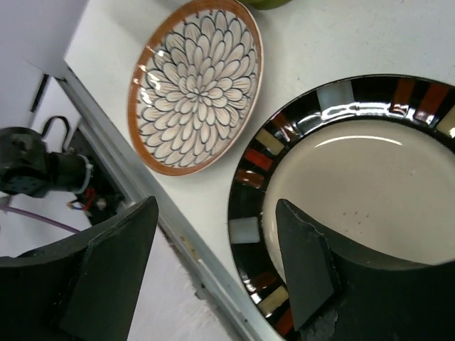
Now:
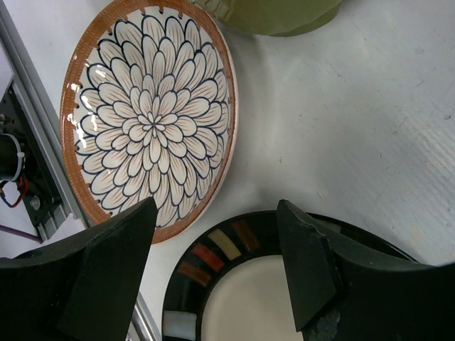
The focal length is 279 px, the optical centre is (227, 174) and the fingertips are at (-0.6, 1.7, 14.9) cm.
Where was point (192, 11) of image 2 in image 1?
[220, 3]
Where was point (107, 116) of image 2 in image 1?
[162, 105]
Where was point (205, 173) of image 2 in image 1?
[244, 105]
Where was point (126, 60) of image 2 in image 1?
[173, 61]
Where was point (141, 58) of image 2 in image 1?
[184, 56]
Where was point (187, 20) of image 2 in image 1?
[216, 13]
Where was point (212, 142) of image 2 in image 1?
[246, 83]
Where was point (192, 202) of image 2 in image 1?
[238, 128]
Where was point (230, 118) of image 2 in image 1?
[258, 61]
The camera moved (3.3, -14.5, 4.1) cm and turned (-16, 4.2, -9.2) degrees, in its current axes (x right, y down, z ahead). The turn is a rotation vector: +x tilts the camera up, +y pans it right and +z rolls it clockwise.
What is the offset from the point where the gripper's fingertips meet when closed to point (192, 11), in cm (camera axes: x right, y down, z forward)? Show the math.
In image 1: (220, 3)
Lens distortion: small
Corrected for the turn = (220, 3) rotated by (16, -4.2, 9.2) degrees = (237, -131)
Shift in y = -131 - 11 = -142 px
Pixels from centre = -131 - 174 = -305 px
Depth = (focal length · move down - pixels from centre · move ahead) / shift = (279 · (-14.5) - (-305) · 4.1) / (-142) = (-4045.5 - (-1250.5)) / (-142) = -2795 / (-142) = 19.7 cm
Right of the camera ≈ -2.5 cm
Down from the camera ≈ -11.7 cm
Offset = (right, down, depth) - fingertips = (-2.5, -11.7, 19.7) - (-0.6, 1.7, 14.9) = (-1.9, -13.4, 4.8) cm
Between the fingers? no
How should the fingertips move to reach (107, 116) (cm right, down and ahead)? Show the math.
In image 1: (162, 105)
Lens distortion: small
Corrected for the turn = (162, 105) rotated by (16, -4.2, 9.2) degrees = (151, -2)
Shift in y = -2 - 116 = -118 px
Pixels from centre = -2 - 174 = -176 px
Depth = (focal length · move down - pixels from centre · move ahead) / shift = (279 · (-14.5) - (-176) · 4.1) / (-118) = (-4045.5 - (-721.6)) / (-118) = -3323.9 / (-118) = 28.2 cm
Right of the camera = (x - centre x) · depth / focal length = (107 - 227) · 28.2 / 279 = -12.1 cm
Down from the camera = (y - centre y) · depth / focal length = (116 - 174) · 28.2 / 279 = -5.9 cm
Offset = (right, down, depth) - fingertips = (-12.1, -5.9, 28.2) - (-0.6, 1.7, 14.9) = (-11.5, -7.6, 13.3) cm
Between the fingers? no
